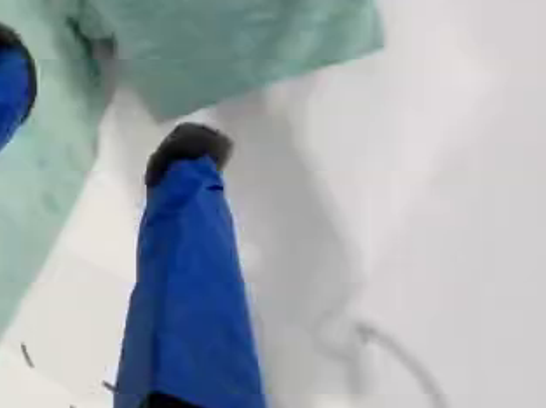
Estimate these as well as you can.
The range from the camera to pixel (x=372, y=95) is 10.1 inches.
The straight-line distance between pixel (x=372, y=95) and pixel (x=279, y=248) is 2.4 inches.
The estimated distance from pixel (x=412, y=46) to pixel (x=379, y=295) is 3.3 inches.
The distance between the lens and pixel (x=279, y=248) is 11.2 inches.
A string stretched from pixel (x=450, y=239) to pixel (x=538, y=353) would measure 1.8 inches.
